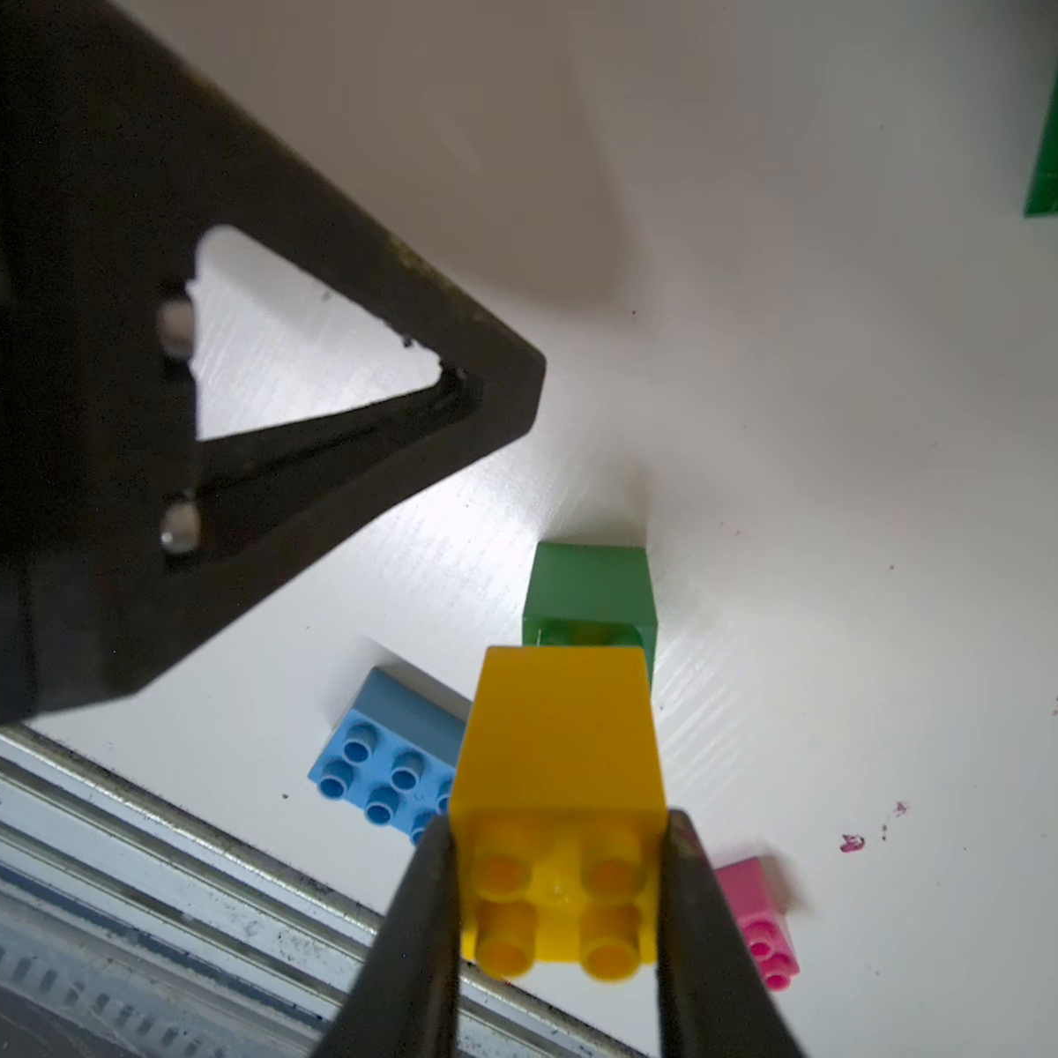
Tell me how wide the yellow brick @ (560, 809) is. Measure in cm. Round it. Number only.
3
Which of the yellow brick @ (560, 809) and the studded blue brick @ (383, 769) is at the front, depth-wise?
yellow brick
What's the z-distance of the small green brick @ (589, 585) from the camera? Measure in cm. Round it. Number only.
15
